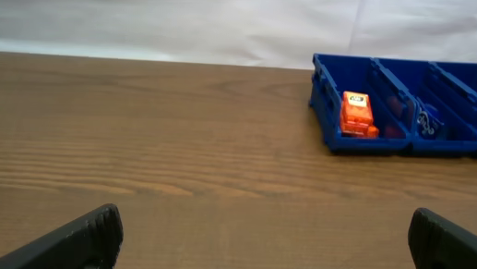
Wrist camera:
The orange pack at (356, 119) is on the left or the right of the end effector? Right
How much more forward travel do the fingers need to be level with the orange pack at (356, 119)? Approx. 294mm
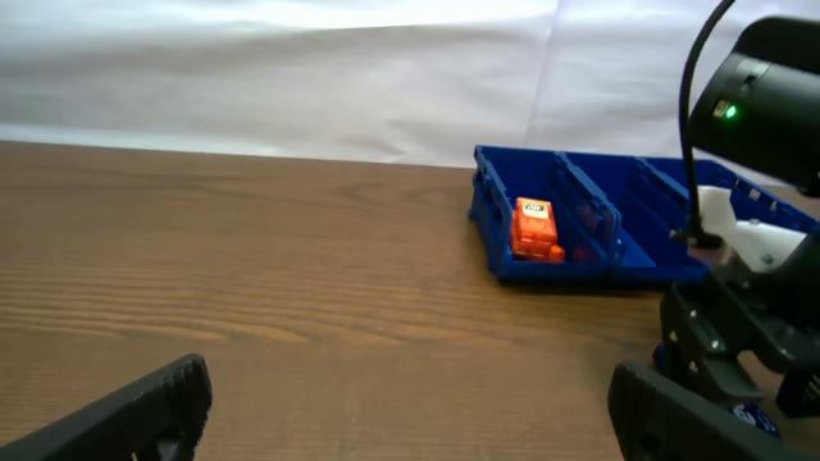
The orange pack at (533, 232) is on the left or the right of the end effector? Right
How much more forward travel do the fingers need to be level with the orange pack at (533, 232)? Approx. 297mm
